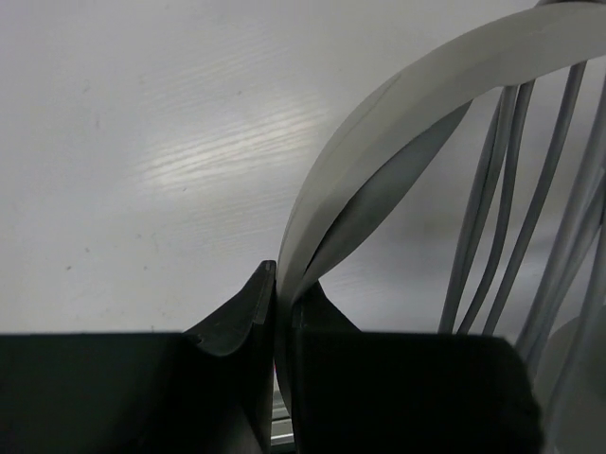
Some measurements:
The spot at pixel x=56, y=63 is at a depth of 0.288 meters.
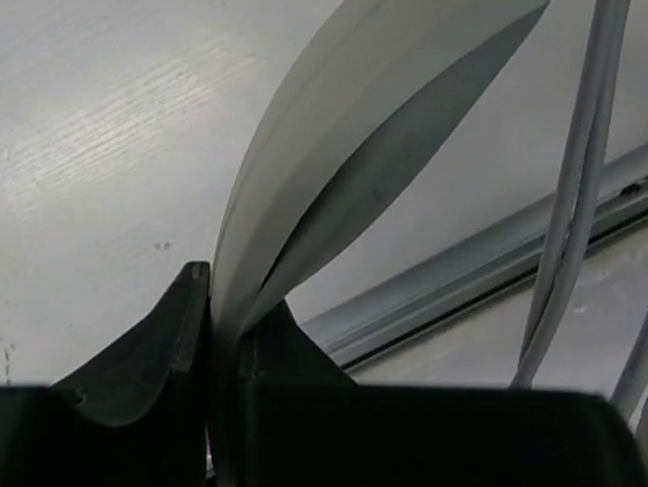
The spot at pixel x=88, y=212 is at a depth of 0.367 meters.
